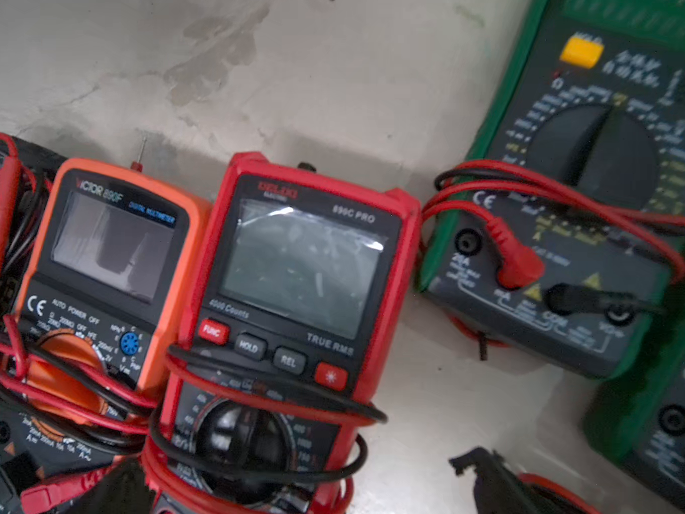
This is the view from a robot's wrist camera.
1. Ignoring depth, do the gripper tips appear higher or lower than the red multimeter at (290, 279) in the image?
lower
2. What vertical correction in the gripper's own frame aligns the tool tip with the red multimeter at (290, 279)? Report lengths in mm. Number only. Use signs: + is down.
-32
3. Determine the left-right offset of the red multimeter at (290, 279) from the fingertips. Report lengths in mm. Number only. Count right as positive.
-8
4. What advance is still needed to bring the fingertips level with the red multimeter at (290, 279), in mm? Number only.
56
